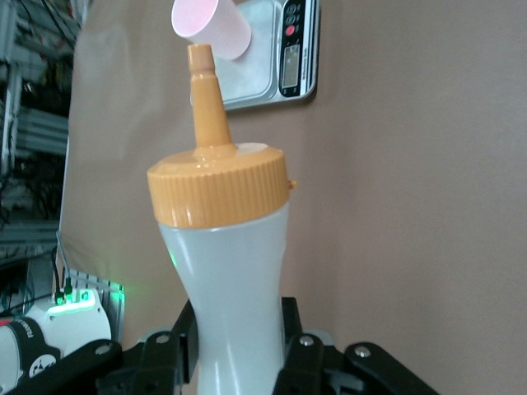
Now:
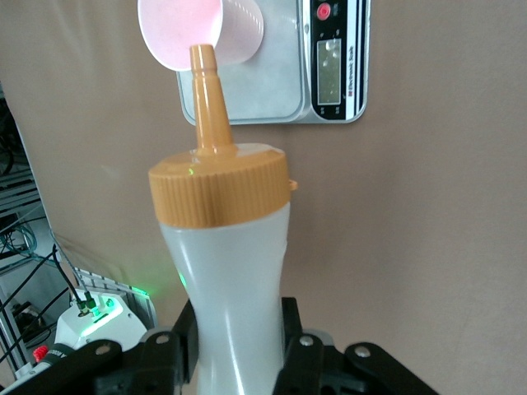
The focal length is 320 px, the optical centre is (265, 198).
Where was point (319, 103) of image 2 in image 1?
[283, 86]
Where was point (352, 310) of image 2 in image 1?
[302, 276]
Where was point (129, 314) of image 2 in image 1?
[99, 309]
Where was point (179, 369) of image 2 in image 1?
on the gripper
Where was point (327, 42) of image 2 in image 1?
[291, 47]
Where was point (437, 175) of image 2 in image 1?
[367, 136]
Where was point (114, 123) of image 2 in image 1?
[140, 126]
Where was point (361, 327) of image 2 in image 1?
[309, 294]
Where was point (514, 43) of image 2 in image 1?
[406, 41]
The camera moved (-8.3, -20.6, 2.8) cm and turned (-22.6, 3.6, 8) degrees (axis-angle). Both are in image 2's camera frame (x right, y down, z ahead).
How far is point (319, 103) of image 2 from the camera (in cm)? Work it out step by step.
Match in image 1: (283, 86)
Lens distortion: small
With the camera's turn undone = (283, 86) rotated by (22.6, -3.6, -8) degrees = (234, -89)
Shift in y = -89 - 103 = -192 px
Pixels from centre = -89 - 198 = -287 px
Depth = (focal length * move down - pixels from centre * move ahead) / shift = (320 * (-20.6) - (-287) * 2.8) / (-192) = (-6592 - (-803.6)) / (-192) = -5788.4 / (-192) = 30.1 cm
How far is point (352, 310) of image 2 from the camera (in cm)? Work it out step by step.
Match in image 1: (302, 276)
Lens distortion: small
With the camera's turn undone = (302, 276) rotated by (22.6, -3.6, -8) degrees = (283, 144)
Shift in y = 144 - 310 = -166 px
Pixels from centre = 144 - 198 = -54 px
Depth = (focal length * move down - pixels from centre * move ahead) / shift = (320 * (-20.6) - (-54) * 2.8) / (-166) = (-6592 - (-151.2)) / (-166) = -6440.8 / (-166) = 38.8 cm
